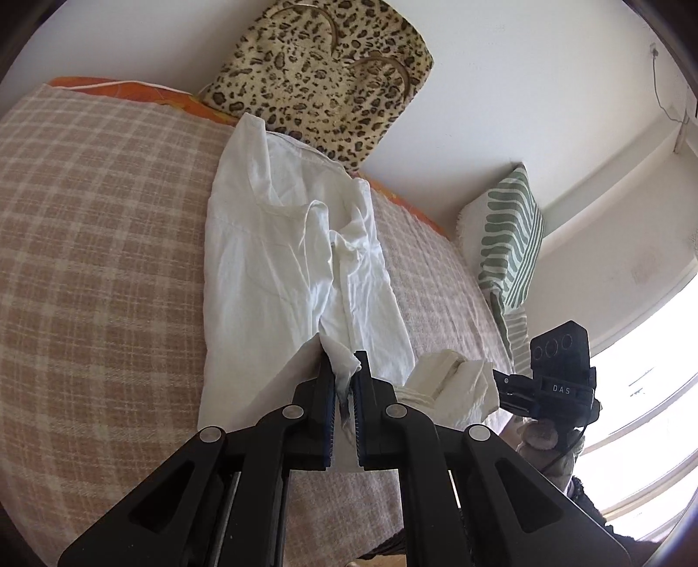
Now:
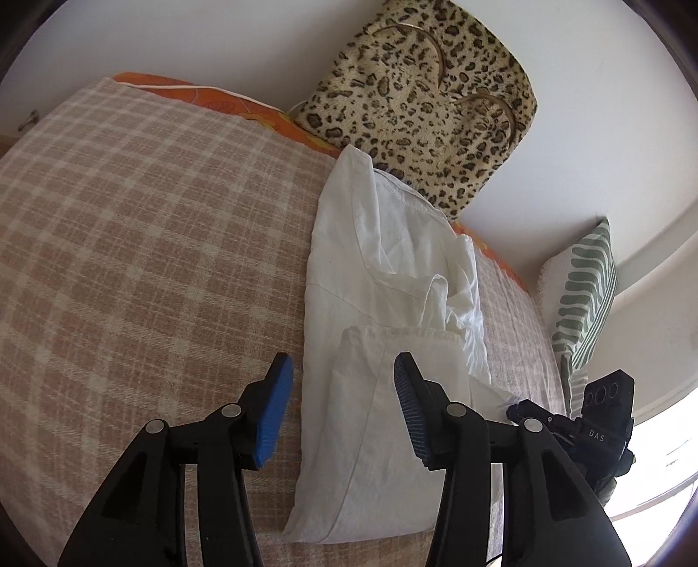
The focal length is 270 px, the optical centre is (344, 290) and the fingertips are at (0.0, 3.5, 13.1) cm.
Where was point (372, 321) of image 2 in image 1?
[261, 241]
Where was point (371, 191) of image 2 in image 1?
[262, 146]
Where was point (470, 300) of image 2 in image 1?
[362, 228]
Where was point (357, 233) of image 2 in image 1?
[250, 179]
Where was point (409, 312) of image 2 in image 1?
[292, 231]
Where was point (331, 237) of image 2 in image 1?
[228, 184]
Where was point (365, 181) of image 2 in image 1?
[257, 139]
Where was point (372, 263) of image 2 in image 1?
[262, 200]
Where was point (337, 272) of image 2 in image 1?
[231, 209]
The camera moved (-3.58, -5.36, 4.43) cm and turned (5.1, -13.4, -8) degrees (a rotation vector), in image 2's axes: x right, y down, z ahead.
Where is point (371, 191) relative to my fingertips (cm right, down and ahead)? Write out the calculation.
Match in image 1: (262, 146)
Lens distortion: too large to triangulate
Estimated depth ~ 26.6 cm
Right of the camera ~ 2.8 cm
Down from the camera ~ -10.3 cm
Offset = (right, down, depth) - fingertips = (2.8, -10.3, 26.6) - (0.0, 3.5, 13.1) = (2.8, -13.8, 13.5) cm
Would the fingertips close on that exact spot? no
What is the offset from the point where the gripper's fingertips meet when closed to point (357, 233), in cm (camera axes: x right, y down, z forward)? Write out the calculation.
Match in image 1: (250, 179)
Lens distortion: too large to triangulate
Estimated depth ~ 25.2 cm
Right of the camera = (x - centre x) * depth / focal length = (357 - 344) * 25.2 / 270 = 1.2 cm
Down from the camera = (y - centre y) * depth / focal length = (233 - 290) * 25.2 / 270 = -5.3 cm
Offset = (right, down, depth) - fingertips = (1.2, -5.3, 25.2) - (0.0, 3.5, 13.1) = (1.2, -8.8, 12.1) cm
Would the fingertips close on that exact spot? no
